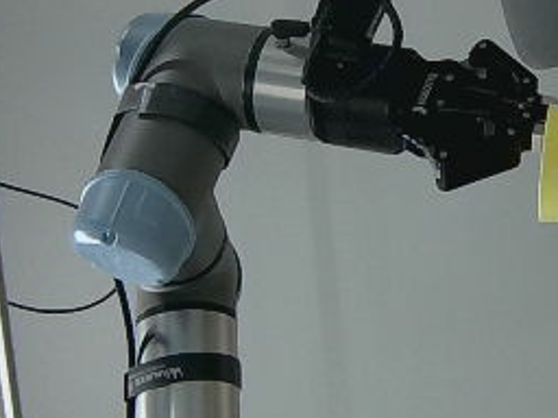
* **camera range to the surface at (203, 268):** 2.4 feet.
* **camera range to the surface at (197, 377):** 2.4 feet.
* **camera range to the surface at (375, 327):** 8.3 feet.
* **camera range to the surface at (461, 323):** 8.2 feet.
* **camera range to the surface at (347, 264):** 8.3 feet.
